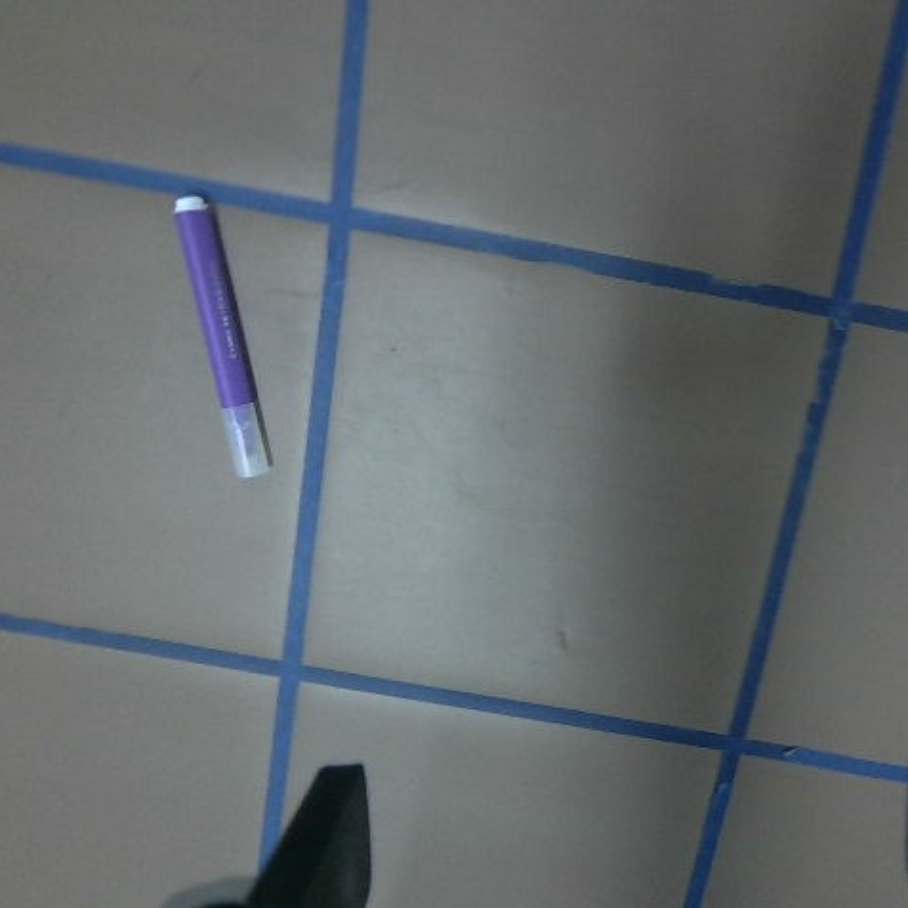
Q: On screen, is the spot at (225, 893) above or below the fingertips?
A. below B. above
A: A. below
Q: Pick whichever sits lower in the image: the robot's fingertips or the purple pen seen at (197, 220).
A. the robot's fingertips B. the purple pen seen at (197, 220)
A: A. the robot's fingertips
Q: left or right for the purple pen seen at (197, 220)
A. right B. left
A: B. left
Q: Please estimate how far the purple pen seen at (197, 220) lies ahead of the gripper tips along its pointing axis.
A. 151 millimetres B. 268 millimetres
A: B. 268 millimetres
